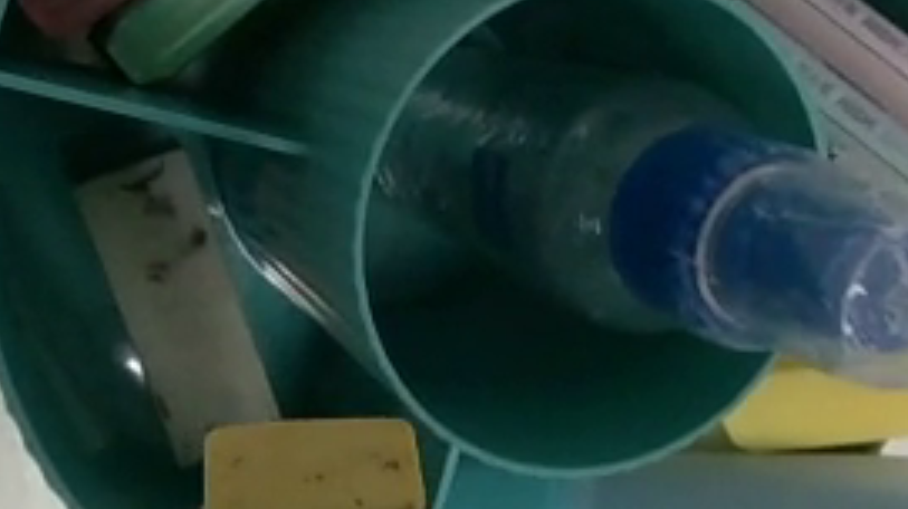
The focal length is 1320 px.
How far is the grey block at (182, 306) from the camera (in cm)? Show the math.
True size ≈ 2.0 cm
Edges: (128, 327), (237, 286)
Size in pixels = √((237 - 128)² + (327 - 286)²) = 116 px
Depth = focal length × true size / size in pixels = 1320 × 2.0 / 116 = 22.8 cm
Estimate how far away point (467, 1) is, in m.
0.158
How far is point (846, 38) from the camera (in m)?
0.198
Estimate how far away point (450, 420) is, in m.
0.166
